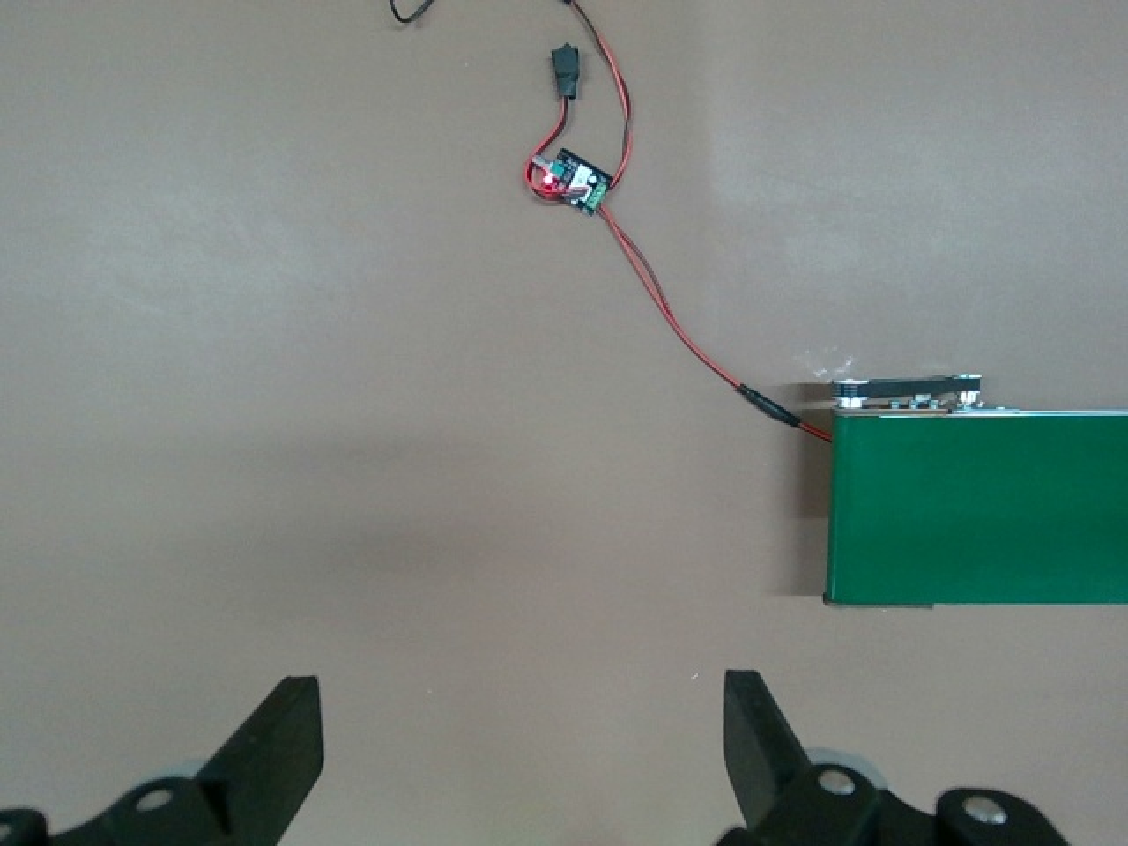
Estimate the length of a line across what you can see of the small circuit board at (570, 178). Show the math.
Real span ~ 5.1 cm
Edge pixels: (550, 166), (604, 198)
Span in pixels = sqrt((604 - 550)**2 + (198 - 166)**2) = 63 px
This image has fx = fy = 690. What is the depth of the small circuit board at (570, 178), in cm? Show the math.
Distance from the camera = focal length * real span / span in pixels = 690 * 5.1 / 63 = 55.9 cm
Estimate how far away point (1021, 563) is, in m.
0.517
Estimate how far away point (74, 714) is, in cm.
67.2
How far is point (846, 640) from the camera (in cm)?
61.1
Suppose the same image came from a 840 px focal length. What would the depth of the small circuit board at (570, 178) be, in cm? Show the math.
Distance from the camera = focal length * real span / span in pixels = 840 * 5.1 / 63 = 68.0 cm
